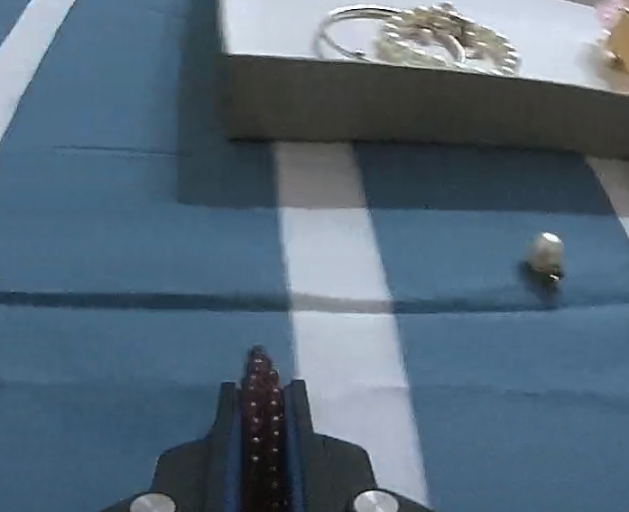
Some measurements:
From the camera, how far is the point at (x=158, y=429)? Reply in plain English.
From the lens, the point at (x=158, y=429) is about 4.8 in away.

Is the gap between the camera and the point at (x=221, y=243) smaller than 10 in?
Yes

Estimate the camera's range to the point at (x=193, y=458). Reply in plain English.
The point at (x=193, y=458) sits 3.6 in from the camera.

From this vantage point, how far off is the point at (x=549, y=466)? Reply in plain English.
Looking through the camera, the point at (x=549, y=466) is about 5.0 in away.

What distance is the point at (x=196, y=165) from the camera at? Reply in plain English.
The distance between the lens and the point at (x=196, y=165) is 7.2 in.

